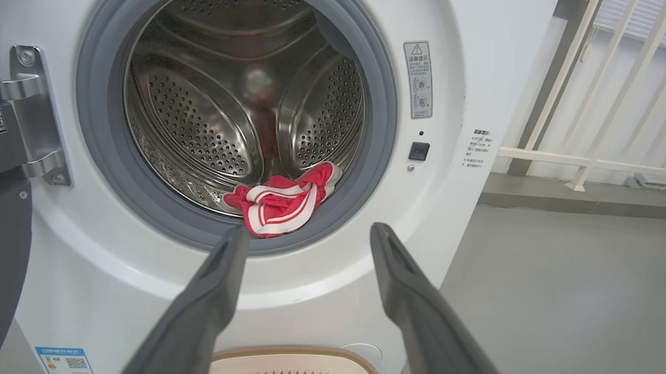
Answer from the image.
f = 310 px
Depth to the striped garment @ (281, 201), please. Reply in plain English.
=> The depth of the striped garment @ (281, 201) is 44.2 cm.
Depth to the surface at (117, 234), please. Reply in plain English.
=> The depth of the surface at (117, 234) is 35.6 cm.
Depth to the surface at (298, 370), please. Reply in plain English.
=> The depth of the surface at (298, 370) is 47.7 cm.
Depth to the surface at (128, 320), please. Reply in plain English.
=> The depth of the surface at (128, 320) is 39.2 cm.
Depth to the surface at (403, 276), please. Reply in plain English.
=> The depth of the surface at (403, 276) is 7.8 cm.
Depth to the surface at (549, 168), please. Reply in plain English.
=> The depth of the surface at (549, 168) is 170.9 cm.
